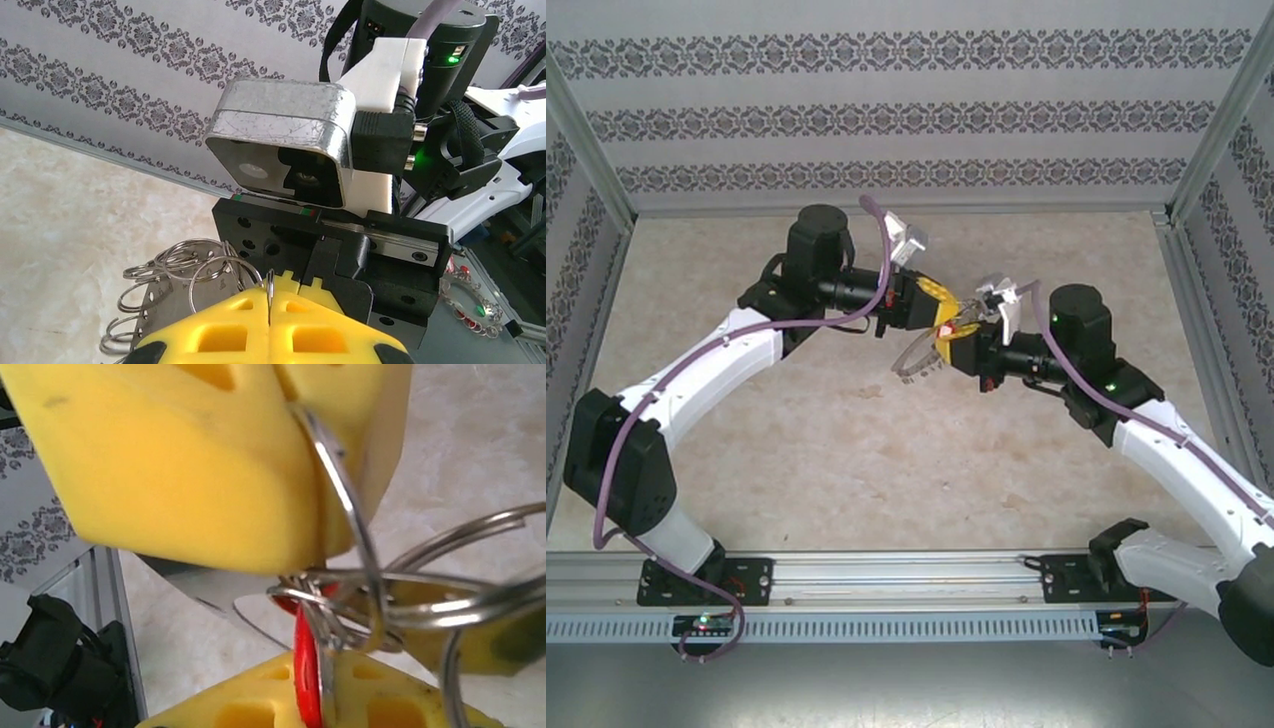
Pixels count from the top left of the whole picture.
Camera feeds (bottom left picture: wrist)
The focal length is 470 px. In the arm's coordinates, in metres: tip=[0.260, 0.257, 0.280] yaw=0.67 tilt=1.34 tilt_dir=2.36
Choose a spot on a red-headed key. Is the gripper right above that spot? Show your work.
Red-headed key: at (307, 668)
Going straight down, the gripper lands at: (322, 676)
Gap right in the image ≈ 0.007 m (as if seen from straight overhead; perspective puts the point's pixel left of the landing spot)
Gap up in the image ≈ -0.011 m
Image right, in the arm's axes = (cos(yaw), sin(yaw)) = (cos(0.67), sin(0.67)) = (0.784, 0.621)
Image up, in the arm's axes = (-sin(yaw), cos(yaw)) = (-0.621, 0.784)
Move = gap right * image right + gap up * image up = 0.007 * (0.784, 0.621) + (-0.011) * (-0.621, 0.784) = (0.012, -0.004) m
New position = tip + move = (0.260, 0.257) + (0.012, -0.004) = (0.272, 0.253) m
Length of the move = sqrt(0.012^2 + (-0.004)^2) = 0.013 m
Lined up (within 0.02 m)? 0.013 < 0.02, so yes
